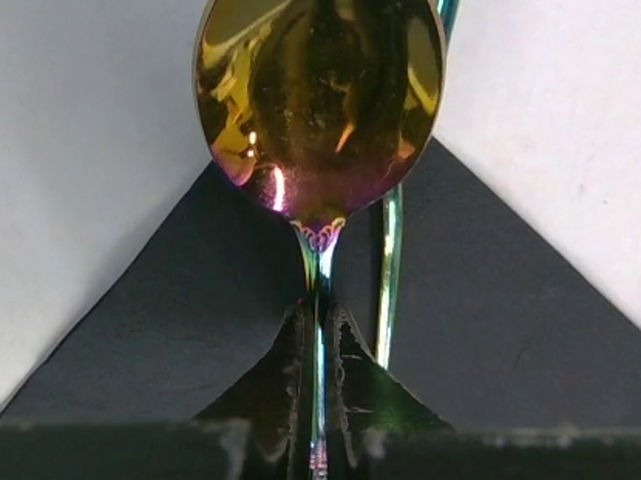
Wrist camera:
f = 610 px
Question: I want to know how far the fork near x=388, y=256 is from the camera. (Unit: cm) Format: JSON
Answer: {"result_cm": 15.3}

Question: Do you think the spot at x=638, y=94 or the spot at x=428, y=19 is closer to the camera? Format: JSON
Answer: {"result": "spot at x=428, y=19"}

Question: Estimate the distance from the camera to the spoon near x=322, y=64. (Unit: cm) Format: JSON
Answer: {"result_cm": 10.7}

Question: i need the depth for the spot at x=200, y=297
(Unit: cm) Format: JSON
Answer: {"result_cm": 14.8}

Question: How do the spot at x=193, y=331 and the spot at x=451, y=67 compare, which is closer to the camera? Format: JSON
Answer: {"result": "spot at x=451, y=67"}

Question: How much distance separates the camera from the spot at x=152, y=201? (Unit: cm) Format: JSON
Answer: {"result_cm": 13.3}

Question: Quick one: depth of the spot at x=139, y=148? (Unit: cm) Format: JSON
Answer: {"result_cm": 12.6}

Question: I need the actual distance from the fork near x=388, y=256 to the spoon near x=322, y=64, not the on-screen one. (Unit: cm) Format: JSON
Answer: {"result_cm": 6.1}

